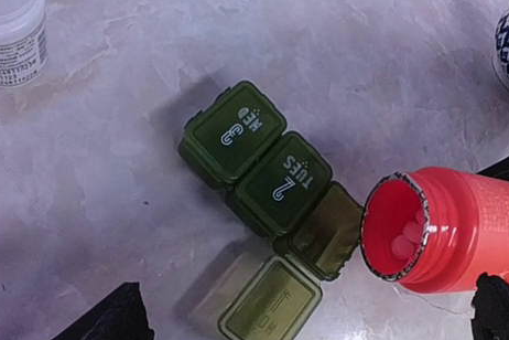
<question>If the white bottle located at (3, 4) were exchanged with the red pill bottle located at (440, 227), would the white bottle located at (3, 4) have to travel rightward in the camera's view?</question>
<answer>Yes</answer>
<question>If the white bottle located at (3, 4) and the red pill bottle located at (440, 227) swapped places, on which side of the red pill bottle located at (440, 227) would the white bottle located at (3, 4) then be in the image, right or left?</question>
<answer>Right</answer>
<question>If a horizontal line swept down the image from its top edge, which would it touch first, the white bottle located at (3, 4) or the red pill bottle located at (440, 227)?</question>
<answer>The white bottle</answer>
